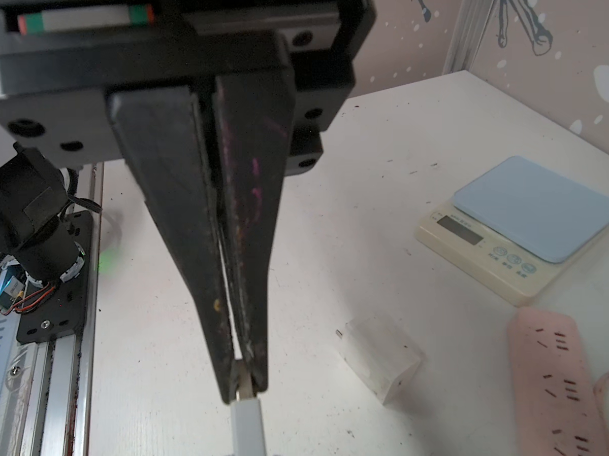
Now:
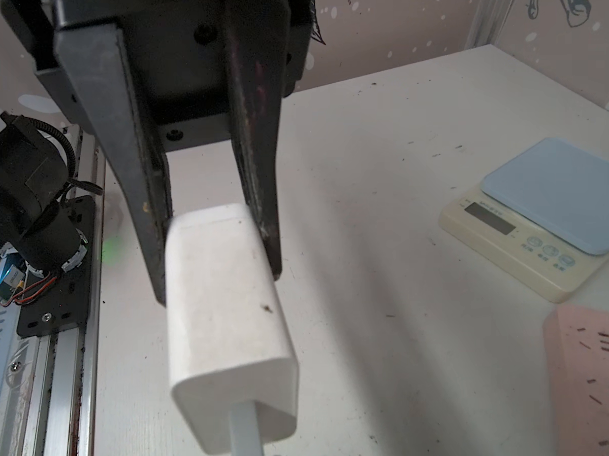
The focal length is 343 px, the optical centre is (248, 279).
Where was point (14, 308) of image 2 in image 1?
[14, 316]
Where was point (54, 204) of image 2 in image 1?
[53, 219]
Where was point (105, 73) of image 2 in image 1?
moved
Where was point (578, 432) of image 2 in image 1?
[534, 422]
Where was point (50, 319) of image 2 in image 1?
[48, 326]
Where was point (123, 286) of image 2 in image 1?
[117, 295]
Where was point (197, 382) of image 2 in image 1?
moved
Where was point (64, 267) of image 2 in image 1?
[63, 277]
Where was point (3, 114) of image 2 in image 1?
moved
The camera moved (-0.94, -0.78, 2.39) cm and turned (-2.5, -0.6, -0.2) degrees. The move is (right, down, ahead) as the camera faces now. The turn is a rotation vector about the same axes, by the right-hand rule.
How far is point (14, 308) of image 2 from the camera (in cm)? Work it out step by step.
Same point in image 1: (14, 316)
Lens distortion: small
Corrected for the turn = (14, 316) rotated by (2.5, 0.6, 0.2) degrees = (20, 300)
Shift in y = 300 - 308 = -8 px, too small to triangulate
Depth by eye ~ 38.4 cm
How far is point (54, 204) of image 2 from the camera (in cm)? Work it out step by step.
Same point in image 1: (53, 219)
Lens distortion: small
Corrected for the turn = (53, 219) rotated by (2.5, 0.6, 0.2) degrees = (56, 203)
Shift in x = 56 - 54 = 2 px, too small to triangulate
Depth by eye ~ 36.7 cm
